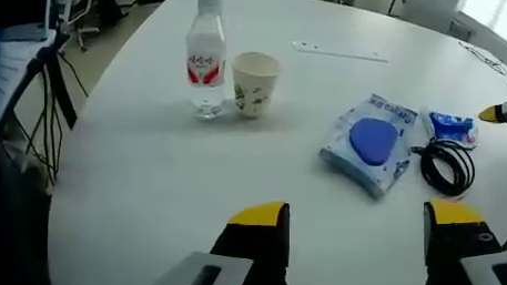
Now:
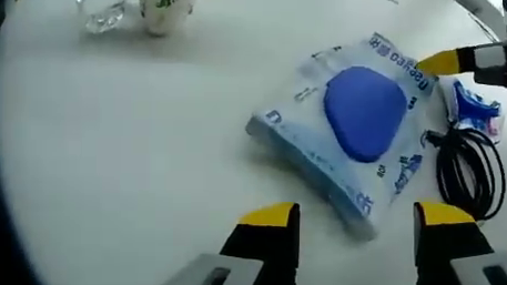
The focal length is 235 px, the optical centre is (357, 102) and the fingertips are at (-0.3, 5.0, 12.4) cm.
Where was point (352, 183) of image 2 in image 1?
[370, 173]
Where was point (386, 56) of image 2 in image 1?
[381, 107]
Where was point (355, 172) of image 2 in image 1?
[371, 170]
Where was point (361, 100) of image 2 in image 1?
[370, 136]
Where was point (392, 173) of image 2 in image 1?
[391, 169]
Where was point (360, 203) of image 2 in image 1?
[375, 182]
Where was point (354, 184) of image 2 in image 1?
[371, 174]
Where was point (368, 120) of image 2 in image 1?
[376, 145]
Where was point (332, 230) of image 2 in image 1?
[361, 198]
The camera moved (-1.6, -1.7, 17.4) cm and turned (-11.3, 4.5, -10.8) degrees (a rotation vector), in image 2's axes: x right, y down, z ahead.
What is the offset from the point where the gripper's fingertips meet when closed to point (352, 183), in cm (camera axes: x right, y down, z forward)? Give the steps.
Same point in image 1: (370, 173)
Lens distortion: small
With the camera's turn undone = (370, 173) rotated by (11.3, -4.5, 10.8) degrees = (343, 124)
Shift in y = 124 - 183 = -59 px
Pixels from centre = 124 - 102 = 22 px
Depth = (focal length * move down - pixels from centre * move ahead) / shift = (235 * (-1.7) - 22 * 17.4) / (-59) = (-399.5 - 382.8) / (-59) = -782.3 / (-59) = 13.3 cm
Right of the camera ≈ -0.3 cm
Down from the camera ≈ 4.8 cm
From the fingertips = (right, down, depth) - fingertips = (-0.3, 4.8, 13.3) - (-0.3, 5.0, 12.4) = (0.0, -0.2, 0.9) cm
Would closing now pinch that exact spot? maybe
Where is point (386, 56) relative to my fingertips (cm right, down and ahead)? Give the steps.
Same point in image 1: (381, 107)
Lens distortion: too large to triangulate
Depth by eye ≈ 26.6 cm
Right of the camera = (x - centre x) * depth / focal length = (386 - 357) * 26.6 / 235 = 3.3 cm
Down from the camera = (y - centre y) * depth / focal length = (56 - 102) * 26.6 / 235 = -5.2 cm
From the fingertips = (right, down, depth) - fingertips = (3.3, -5.2, 26.6) - (-0.3, 5.0, 12.4) = (3.6, -10.2, 14.2) cm
Would closing now pinch that exact spot? no
